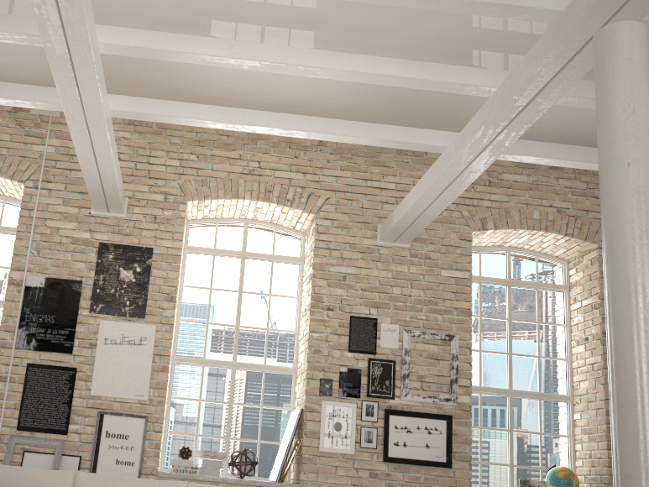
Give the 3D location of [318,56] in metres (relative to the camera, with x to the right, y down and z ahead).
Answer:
(-0.06, -1.51, 6.18)

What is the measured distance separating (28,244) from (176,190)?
170 centimetres

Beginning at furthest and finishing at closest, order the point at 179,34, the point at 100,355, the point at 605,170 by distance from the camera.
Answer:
the point at 100,355 > the point at 179,34 > the point at 605,170

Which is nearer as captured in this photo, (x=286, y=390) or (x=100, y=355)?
(x=100, y=355)

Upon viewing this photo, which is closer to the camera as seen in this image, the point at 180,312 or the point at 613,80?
the point at 613,80

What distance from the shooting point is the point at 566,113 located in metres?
8.22

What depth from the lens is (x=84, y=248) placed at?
7745 millimetres

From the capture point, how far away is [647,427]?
127 inches

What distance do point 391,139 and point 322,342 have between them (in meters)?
2.21

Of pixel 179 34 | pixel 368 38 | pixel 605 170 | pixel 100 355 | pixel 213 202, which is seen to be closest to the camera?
pixel 605 170

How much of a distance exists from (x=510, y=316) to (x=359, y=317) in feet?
6.89

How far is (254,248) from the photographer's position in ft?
29.0

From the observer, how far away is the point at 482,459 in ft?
28.3

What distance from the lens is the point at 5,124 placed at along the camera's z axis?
26.2ft

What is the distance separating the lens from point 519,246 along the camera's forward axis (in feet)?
30.7

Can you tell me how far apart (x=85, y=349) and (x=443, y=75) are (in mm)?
4340

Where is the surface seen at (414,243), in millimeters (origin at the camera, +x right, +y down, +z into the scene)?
(974, -1, 8499)

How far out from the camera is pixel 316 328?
7987 millimetres

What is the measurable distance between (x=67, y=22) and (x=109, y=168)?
2.32 m

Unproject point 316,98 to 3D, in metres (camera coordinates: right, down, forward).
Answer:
(-0.10, -1.53, 8.04)

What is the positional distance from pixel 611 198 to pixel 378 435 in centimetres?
478

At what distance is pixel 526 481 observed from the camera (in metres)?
8.62

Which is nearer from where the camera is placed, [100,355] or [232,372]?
[100,355]
